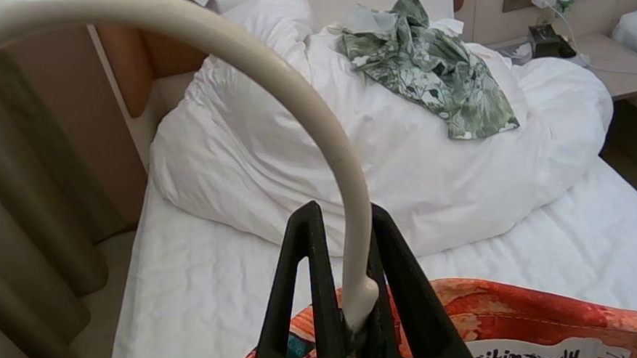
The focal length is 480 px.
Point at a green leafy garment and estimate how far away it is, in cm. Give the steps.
Position in the image: (416, 59)
Opposite edges: (360, 6), (490, 135)
Span in the image = √((490 − 360)² + (135 − 6)²) = 183 px
Real span ≈ 39.0 cm
Depth = focal length × real span / span in the image = 480 × 39.0 / 183 = 102.3 cm
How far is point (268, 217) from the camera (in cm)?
109.5
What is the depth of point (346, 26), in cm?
100.8
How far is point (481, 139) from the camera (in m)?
0.94
